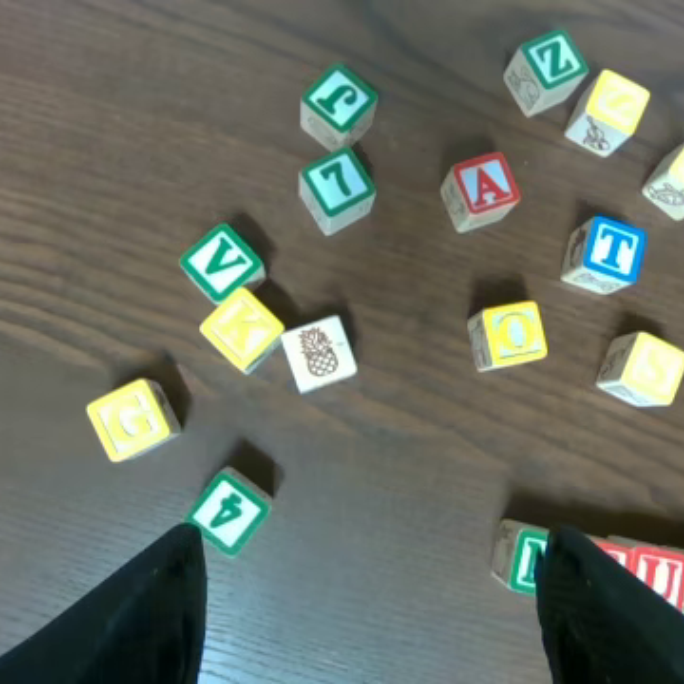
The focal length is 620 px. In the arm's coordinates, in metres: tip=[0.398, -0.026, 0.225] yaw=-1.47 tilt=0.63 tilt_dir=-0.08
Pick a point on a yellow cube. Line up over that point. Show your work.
Yellow cube: at (242, 329)
Spot straight below the gripper: (308, 478)
Gap right in the image ≈ -0.034 m
Gap up in the image ≈ 0.072 m
Image right, in the arm's axes = (cos(yaw), sin(yaw)) = (cos(-1.47), sin(-1.47)) = (0.101, -0.995)
Image up, in the arm's axes = (-sin(yaw), cos(yaw)) = (0.995, 0.101)
Move = gap right · image right + gap up · image up = -0.034 · (0.101, -0.995) + 0.072 · (0.995, 0.101) = (0.068, 0.041) m
Target = tip + move = (0.398, -0.026) + (0.068, 0.041) = (0.466, 0.015) m
Length of the move = √(0.068² + 0.041²) = 0.079 m
Already lined up (within 0.02 m)? 0.079 ≥ 0.02, so no
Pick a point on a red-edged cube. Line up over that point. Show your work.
Red-edged cube: at (479, 190)
Spot straight below the gripper: (308, 478)
Gap right in the image ≈ 0.084 m
Gap up in the image ≈ 0.148 m
Image right, in the arm's axes = (cos(yaw), sin(yaw)) = (cos(-1.47), sin(-1.47)) = (0.101, -0.995)
Image up, in the arm's axes = (-sin(yaw), cos(yaw)) = (0.995, 0.101)
Move = gap right · image right + gap up · image up = 0.084 · (0.101, -0.995) + 0.148 · (0.995, 0.101) = (0.156, -0.069) m
Target = tip + move = (0.398, -0.026) + (0.156, -0.069) = (0.554, -0.095) m
Length of the move = √(0.156² + (-0.069)²) = 0.171 m
Already lined up (within 0.02 m)? 0.171 ≥ 0.02, so no
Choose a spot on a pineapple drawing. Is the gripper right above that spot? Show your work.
Pineapple drawing: at (314, 341)
Spot straight below the gripper: (308, 478)
Gap right in the image ≈ 0.001 m
Gap up in the image ≈ 0.067 m
Image right, in the arm's axes = (cos(yaw), sin(yaw)) = (cos(-1.47), sin(-1.47)) = (0.101, -0.995)
Image up, in the arm's axes = (-sin(yaw), cos(yaw)) = (0.995, 0.101)
Move = gap right · image right + gap up · image up = 0.001 · (0.101, -0.995) + 0.067 · (0.995, 0.101) = (0.067, 0.006) m
Target = tip + move = (0.398, -0.026) + (0.067, 0.006) = (0.465, -0.020) m
Length of the move = √(0.067² + 0.006²) = 0.067 m
Lined up (within 0.02 m)? 0.067 ≥ 0.02, so no
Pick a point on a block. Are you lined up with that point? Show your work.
Block: at (132, 417)
Spot straight below the gripper: (308, 478)
Gap right in the image ≈ -0.083 m
Gap up in the image ≈ 0.030 m
Image right, in the arm's axes = (cos(yaw), sin(yaw)) = (cos(-1.47), sin(-1.47)) = (0.101, -0.995)
Image up, in the arm's axes = (-sin(yaw), cos(yaw)) = (0.995, 0.101)
Move = gap right · image right + gap up · image up = -0.083 · (0.101, -0.995) + 0.030 · (0.995, 0.101) = (0.021, 0.086) m
Target = tip + move = (0.398, -0.026) + (0.021, 0.086) = (0.419, 0.060) m
Length of the move = √(0.021² + 0.086²) = 0.089 m
Lined up (within 0.02 m)? 0.089 ≥ 0.02, so no
